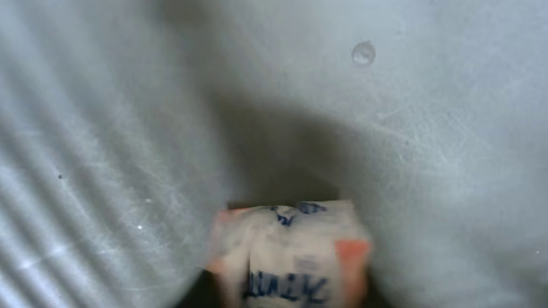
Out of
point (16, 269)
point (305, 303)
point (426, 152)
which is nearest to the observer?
point (305, 303)

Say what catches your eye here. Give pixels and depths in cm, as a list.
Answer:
- packet [286,252]: 8.1 cm

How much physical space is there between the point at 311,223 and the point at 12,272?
12.6 centimetres

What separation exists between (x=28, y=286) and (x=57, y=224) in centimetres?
3.5

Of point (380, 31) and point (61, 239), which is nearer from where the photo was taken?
point (380, 31)

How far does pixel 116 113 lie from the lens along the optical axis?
3.95 inches

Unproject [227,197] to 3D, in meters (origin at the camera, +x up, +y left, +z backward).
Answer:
(-0.016, 0.017, -0.108)

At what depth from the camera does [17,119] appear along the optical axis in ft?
0.338

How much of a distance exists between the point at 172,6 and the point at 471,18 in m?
0.094

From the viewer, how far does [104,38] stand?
9.5 cm

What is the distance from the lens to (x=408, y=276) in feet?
0.361

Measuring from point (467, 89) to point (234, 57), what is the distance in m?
0.076

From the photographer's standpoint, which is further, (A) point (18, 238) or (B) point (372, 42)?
(A) point (18, 238)

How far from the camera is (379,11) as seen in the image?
0.089 m

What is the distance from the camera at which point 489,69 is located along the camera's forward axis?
91 millimetres

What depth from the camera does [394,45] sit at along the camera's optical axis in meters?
0.091

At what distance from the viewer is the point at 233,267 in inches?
3.23

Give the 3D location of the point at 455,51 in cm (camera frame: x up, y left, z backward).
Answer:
(3.2, -5.7, -9.0)
